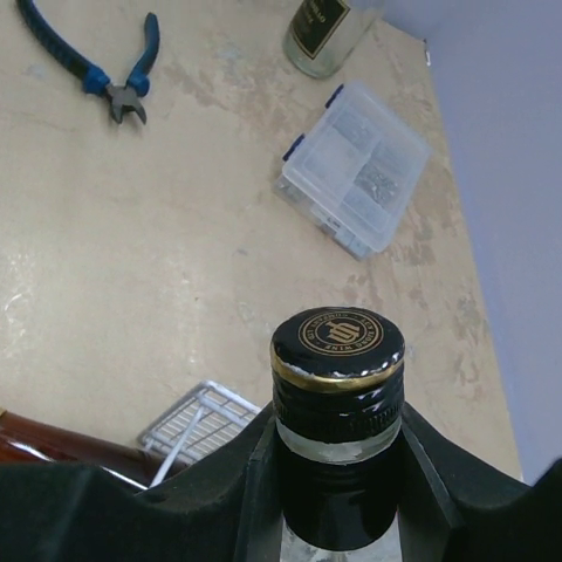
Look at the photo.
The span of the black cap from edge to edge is 26 mm.
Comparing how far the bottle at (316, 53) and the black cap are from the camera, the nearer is the black cap.
